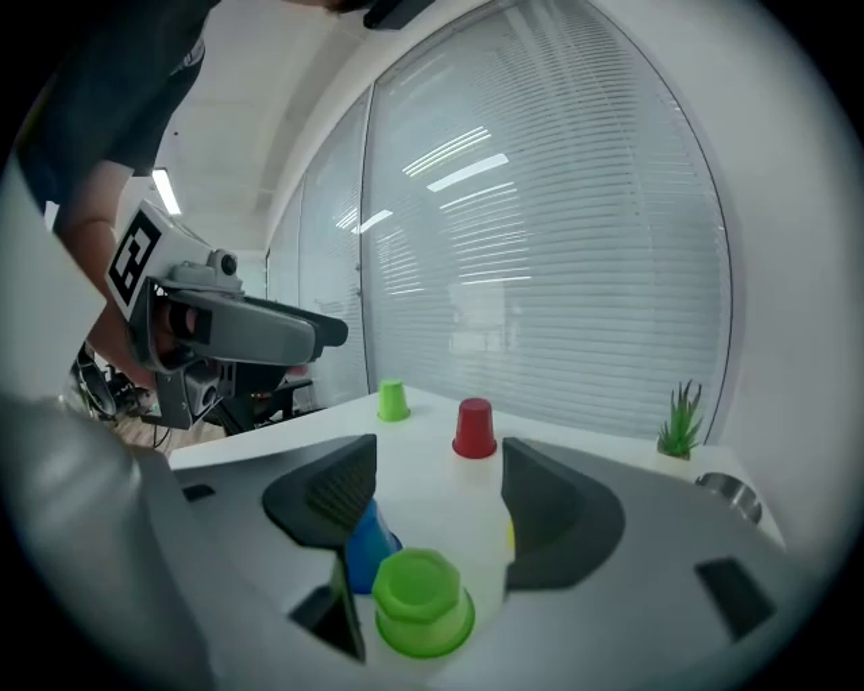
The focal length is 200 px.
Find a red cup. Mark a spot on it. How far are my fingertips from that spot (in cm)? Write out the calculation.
Where the fingertips would meet: at (423, 434), depth: about 10.7 cm
Red cup: at (473, 427), depth: about 28.6 cm
Ahead = object depth - fingertip depth = 28.6 - 10.7 = 17.9 cm
Right of the fingertips: about 6.2 cm
Down from the fingertips: about 7.8 cm
Distance = sqrt(ahead^2 + right^2 + down^2) = sqrt(17.9^2 + 6.2^2 + 7.8^2) = 20.5 cm
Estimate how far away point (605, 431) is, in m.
0.347
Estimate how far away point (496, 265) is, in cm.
46.3
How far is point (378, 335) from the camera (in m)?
0.782
